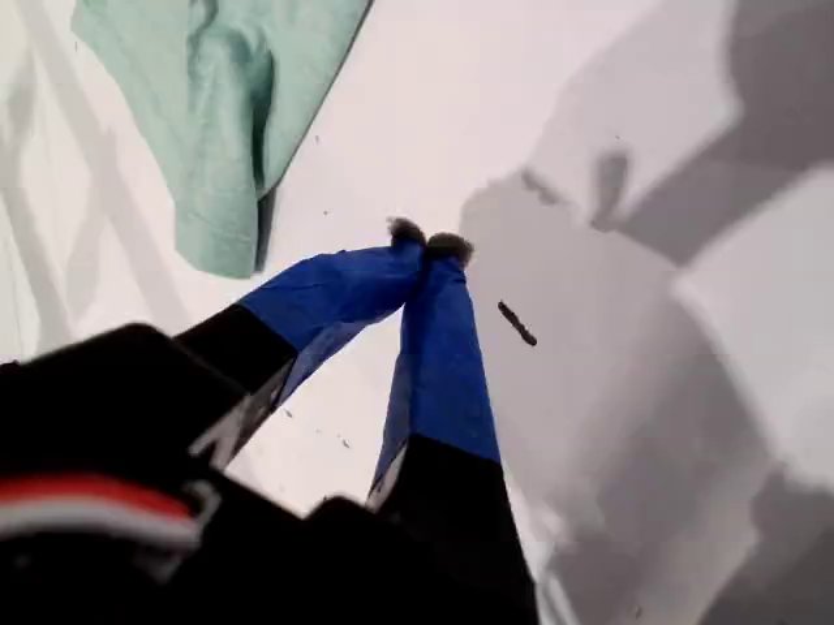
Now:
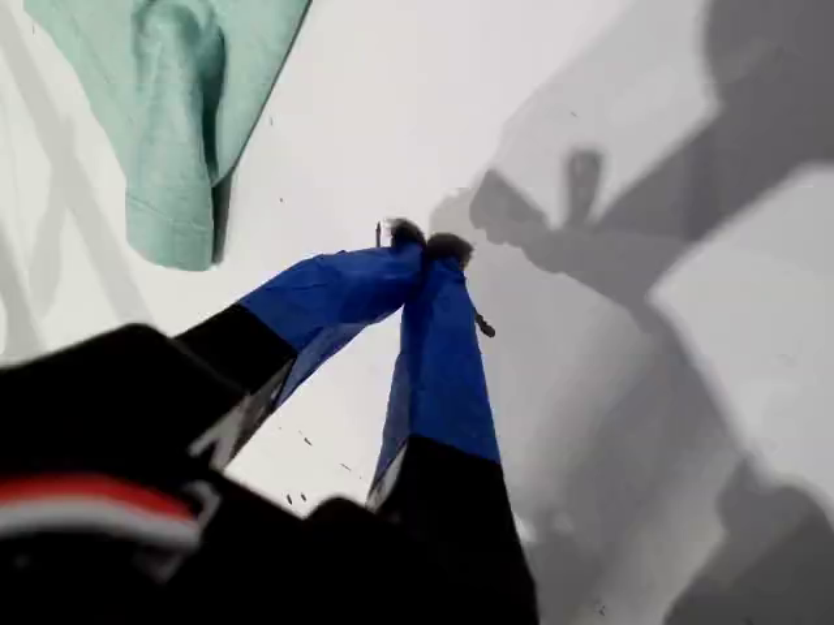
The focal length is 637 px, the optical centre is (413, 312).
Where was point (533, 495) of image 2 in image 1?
[569, 496]
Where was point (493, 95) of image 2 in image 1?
[520, 102]
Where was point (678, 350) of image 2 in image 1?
[709, 349]
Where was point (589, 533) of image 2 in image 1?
[624, 535]
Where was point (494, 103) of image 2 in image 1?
[521, 110]
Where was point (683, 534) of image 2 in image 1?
[718, 535]
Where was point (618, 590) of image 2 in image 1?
[654, 593]
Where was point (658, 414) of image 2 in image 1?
[690, 414]
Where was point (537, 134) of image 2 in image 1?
[564, 139]
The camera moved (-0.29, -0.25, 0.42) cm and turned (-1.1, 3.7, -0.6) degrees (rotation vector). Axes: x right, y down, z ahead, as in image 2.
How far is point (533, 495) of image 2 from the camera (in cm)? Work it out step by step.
Same point in image 1: (569, 496)
Lens distortion: small
Corrected for the turn = (569, 496) rotated by (1.1, -3.7, 0.6) degrees = (523, 482)
Disparity in y = 482 - 495 = -13 px
Pixels from centre = 482 - 312 = 170 px
Depth = (focal length * move down - pixels from centre * move ahead) / disparity = (637 * (-0.25) - 170 * 0.42) / (-13) = (-159.25 - 71.4) / (-13) = -230.65 / (-13) = 17.7 cm
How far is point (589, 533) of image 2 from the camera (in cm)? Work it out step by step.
Same point in image 1: (624, 535)
Lens distortion: small
Corrected for the turn = (624, 535) rotated by (1.1, -3.7, 0.6) degrees = (576, 519)
Disparity in y = 519 - 533 = -14 px
Pixels from centre = 519 - 312 = 207 px
Depth = (focal length * move down - pixels from centre * move ahead) / disparity = (637 * (-0.25) - 207 * 0.42) / (-14) = (-159.25 - 86.94) / (-14) = -246.19 / (-14) = 17.6 cm
